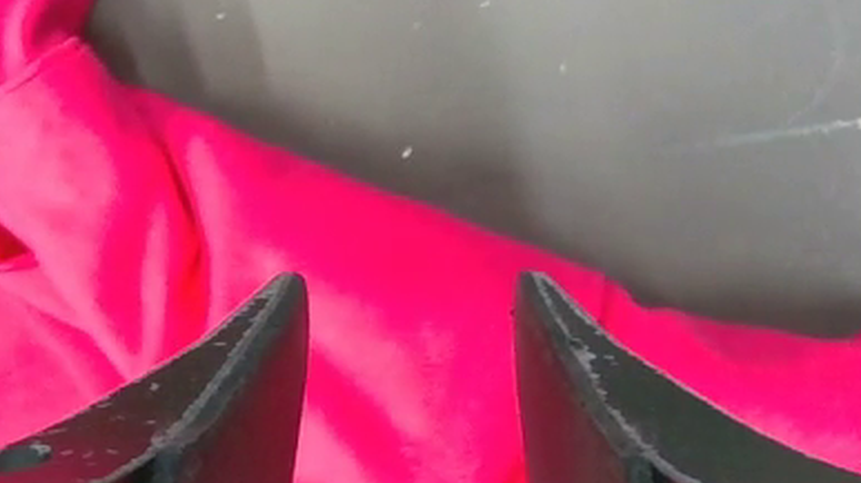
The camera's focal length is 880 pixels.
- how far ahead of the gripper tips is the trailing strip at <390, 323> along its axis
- 0.023m.
